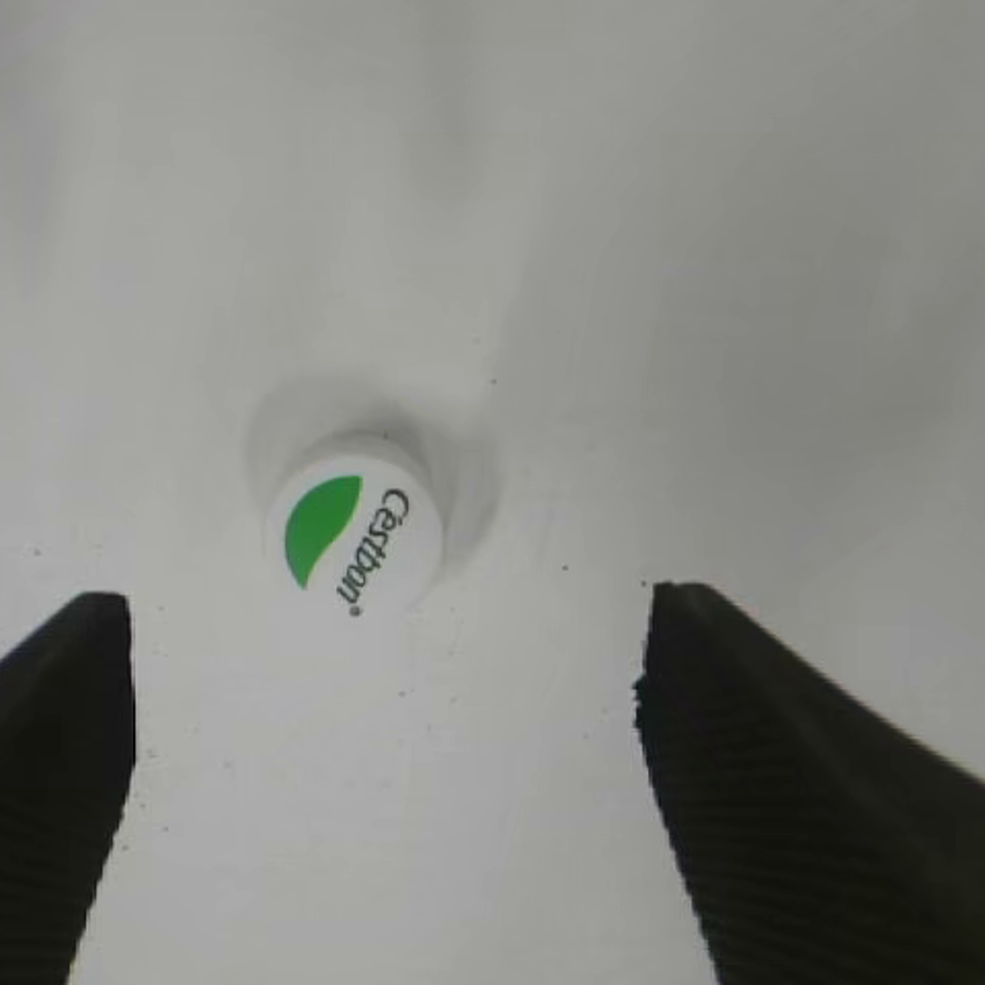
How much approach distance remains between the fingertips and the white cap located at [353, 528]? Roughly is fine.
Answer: Roughly 0.04 m ahead of the tips.
